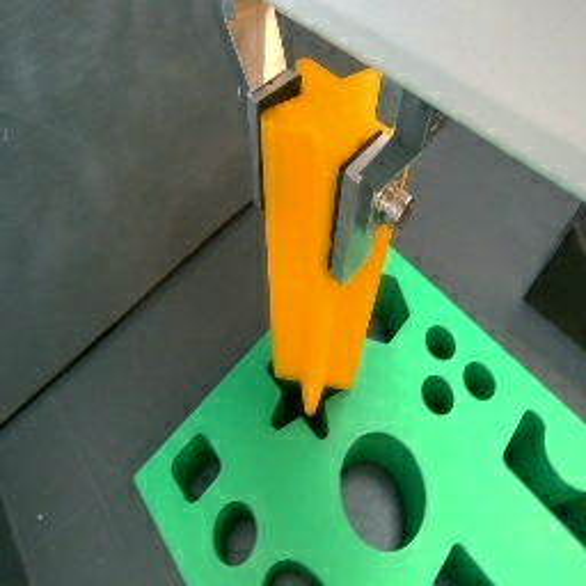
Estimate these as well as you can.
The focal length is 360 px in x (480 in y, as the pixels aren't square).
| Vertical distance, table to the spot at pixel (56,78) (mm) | 125 |
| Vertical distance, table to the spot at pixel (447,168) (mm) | 0 |
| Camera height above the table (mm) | 285 |
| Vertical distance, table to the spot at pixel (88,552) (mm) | 0 |
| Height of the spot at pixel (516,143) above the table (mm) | 241 |
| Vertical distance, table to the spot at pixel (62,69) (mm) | 127 |
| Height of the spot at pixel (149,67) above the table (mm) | 107 |
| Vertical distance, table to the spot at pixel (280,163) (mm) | 201 |
